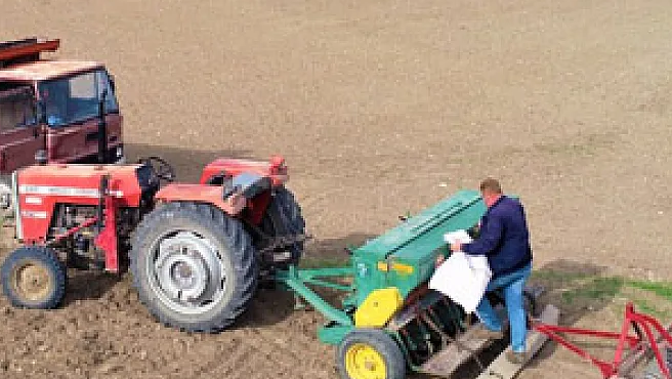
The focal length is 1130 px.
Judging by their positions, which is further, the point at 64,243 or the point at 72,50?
the point at 72,50

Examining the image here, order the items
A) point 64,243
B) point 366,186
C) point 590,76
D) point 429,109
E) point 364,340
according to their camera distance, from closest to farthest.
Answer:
point 364,340 → point 64,243 → point 366,186 → point 429,109 → point 590,76

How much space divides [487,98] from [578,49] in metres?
7.08

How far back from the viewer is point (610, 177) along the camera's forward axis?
54.0 ft

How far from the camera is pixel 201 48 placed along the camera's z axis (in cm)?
2745

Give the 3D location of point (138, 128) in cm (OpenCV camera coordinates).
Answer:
(-336, -104, 1909)

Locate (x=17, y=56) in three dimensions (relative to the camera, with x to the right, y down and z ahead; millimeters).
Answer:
(-4167, -1741, 14633)

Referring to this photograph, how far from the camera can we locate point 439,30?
1220 inches

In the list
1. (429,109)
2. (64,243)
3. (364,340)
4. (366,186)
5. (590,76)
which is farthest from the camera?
(590,76)

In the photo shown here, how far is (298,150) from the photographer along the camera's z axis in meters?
17.7

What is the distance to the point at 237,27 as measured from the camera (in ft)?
102

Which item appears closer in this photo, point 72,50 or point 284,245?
point 284,245

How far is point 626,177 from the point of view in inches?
649

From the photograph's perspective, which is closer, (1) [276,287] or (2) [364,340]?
(2) [364,340]

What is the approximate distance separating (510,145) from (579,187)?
271cm

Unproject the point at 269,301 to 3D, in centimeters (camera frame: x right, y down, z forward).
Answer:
(-66, 112, 1123)

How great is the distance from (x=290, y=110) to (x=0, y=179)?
7.89 meters

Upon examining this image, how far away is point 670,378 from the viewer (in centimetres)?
901

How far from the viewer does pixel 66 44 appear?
27.6 metres

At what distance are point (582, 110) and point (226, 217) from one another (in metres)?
12.9

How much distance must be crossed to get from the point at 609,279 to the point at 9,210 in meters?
7.16

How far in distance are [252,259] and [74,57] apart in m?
17.2

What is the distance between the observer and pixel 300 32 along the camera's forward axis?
30201 millimetres
